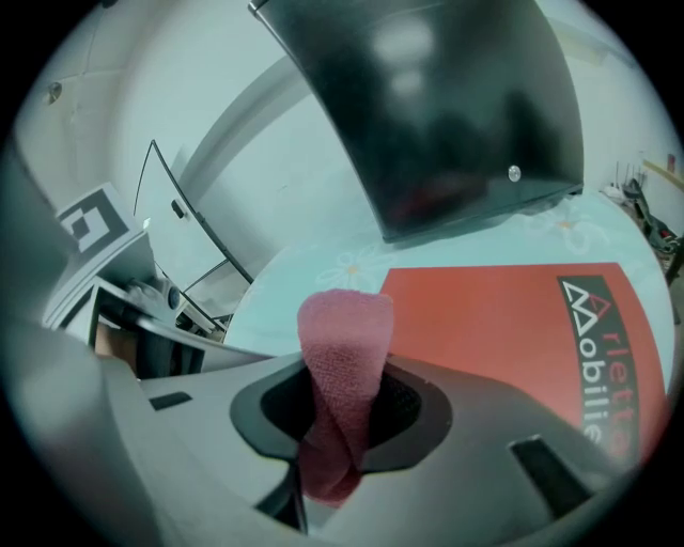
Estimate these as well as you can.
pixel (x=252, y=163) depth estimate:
719 millimeters.
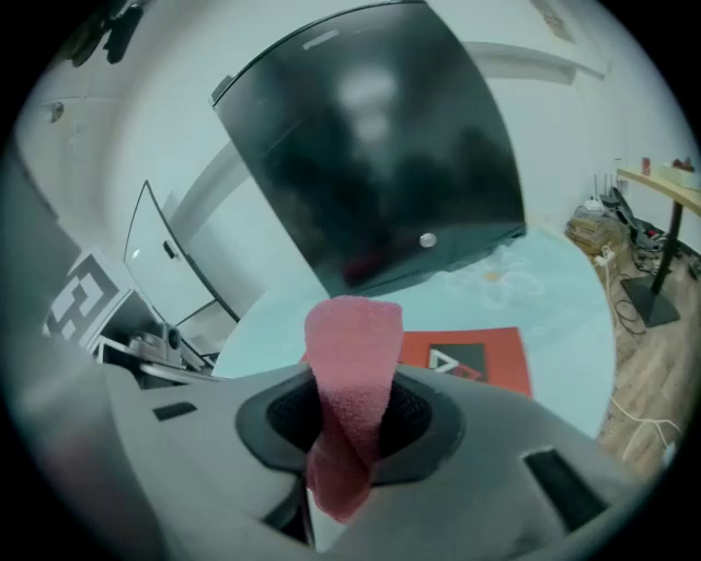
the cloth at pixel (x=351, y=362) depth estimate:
69 millimeters.
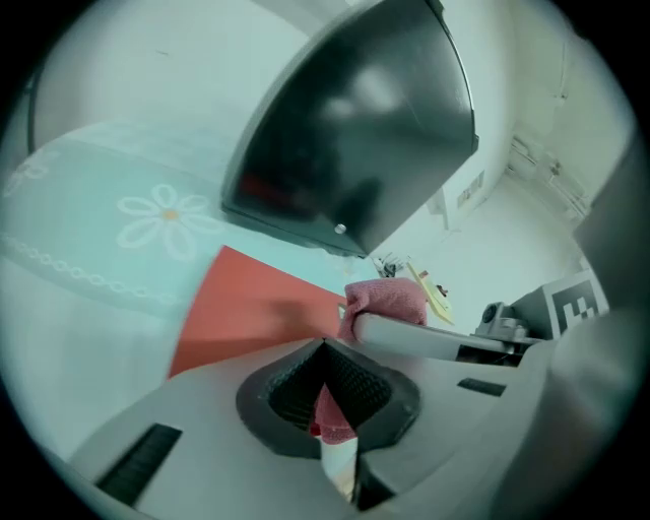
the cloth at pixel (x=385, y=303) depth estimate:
101 millimeters.
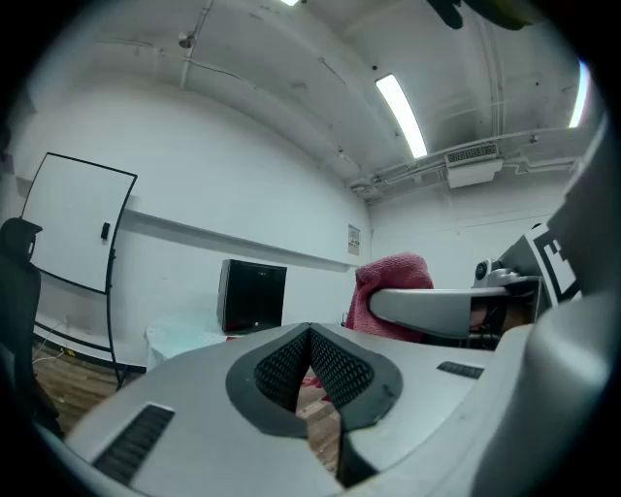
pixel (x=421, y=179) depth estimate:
2223 millimeters.
